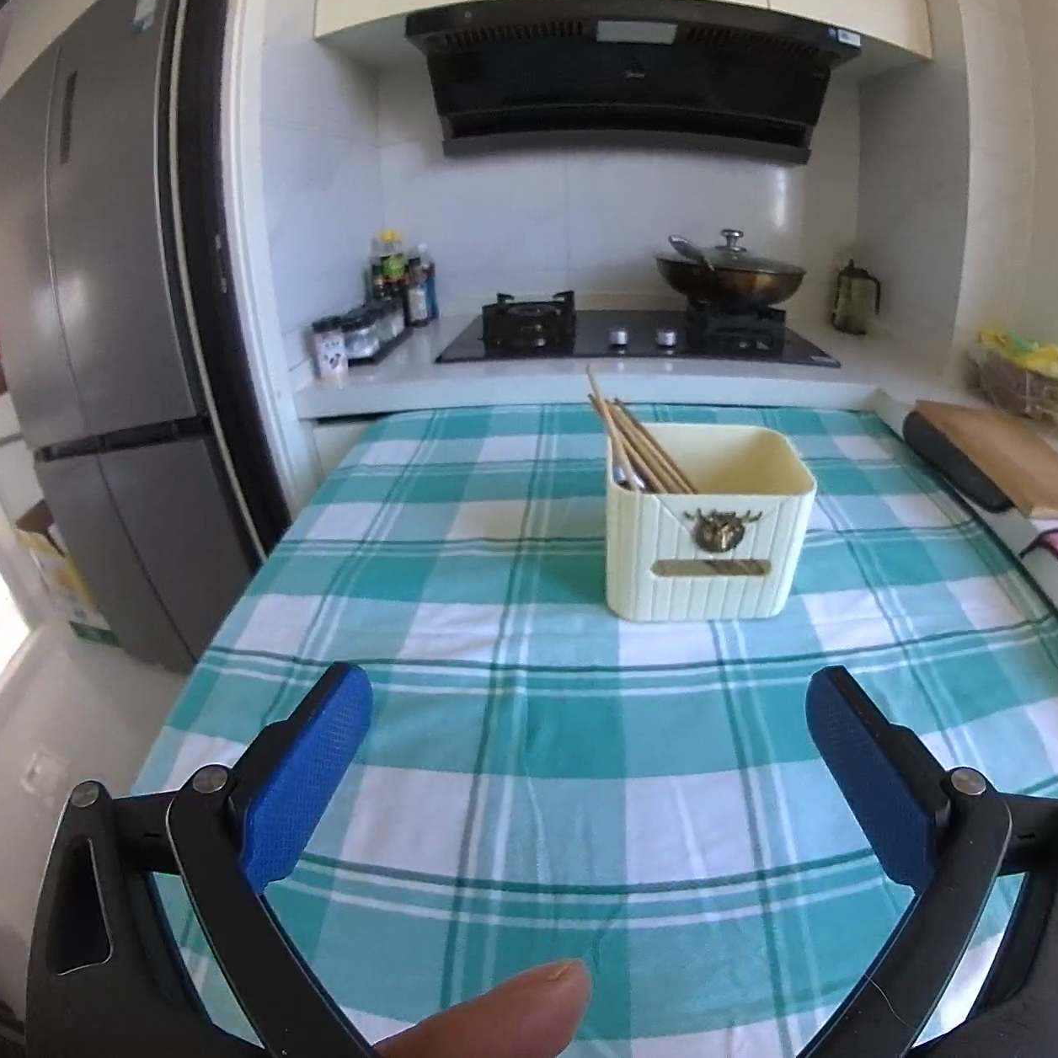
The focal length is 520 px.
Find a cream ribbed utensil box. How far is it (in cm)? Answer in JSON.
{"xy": [718, 553], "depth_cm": 38.6}
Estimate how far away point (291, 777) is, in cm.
7.3
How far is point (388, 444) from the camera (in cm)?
72.8
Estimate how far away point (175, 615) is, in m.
1.03
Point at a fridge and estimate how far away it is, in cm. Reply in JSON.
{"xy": [167, 390], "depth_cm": 71.7}
